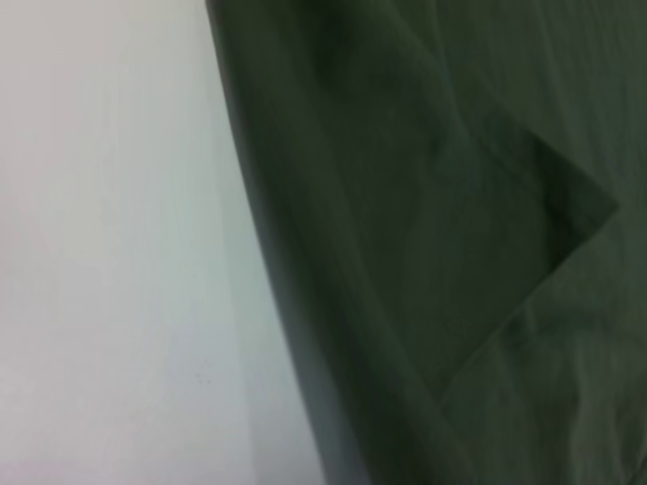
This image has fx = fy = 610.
Is it the shirt at (425, 254) or pixel (101, 222) that's farther from the camera?
Answer:
The shirt at (425, 254)
Estimate depth: pixel (361, 21). In centimeters, please. No need to be exact. Say it as you would aloud.
Answer:
Twenty-one centimetres
What depth does the camera see pixel (244, 416) at (centimeters)? No need to be exact. Say it as you would aloud.
Answer:
Seventeen centimetres
depth from camera for pixel (449, 116)
In centimeters, please. No need to be exact. Say it as you would aloud.
Answer:
Twenty-four centimetres
Depth estimate for pixel (457, 317), please. In centimeters, please. No need to be exact. Say it as you would aloud.
Answer:
Twenty-three centimetres
If I'm looking through this camera, how far away is pixel (481, 334) (centimeters)? No need to be exact. Say it as you would aloud.
Answer:
Twenty-three centimetres
